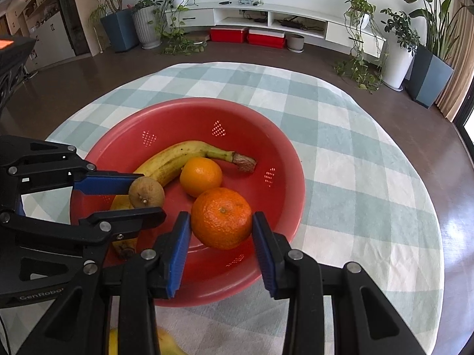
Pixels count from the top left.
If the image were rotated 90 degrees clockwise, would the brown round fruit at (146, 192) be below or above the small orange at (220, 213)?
above
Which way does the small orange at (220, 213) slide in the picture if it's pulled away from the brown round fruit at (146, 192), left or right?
right
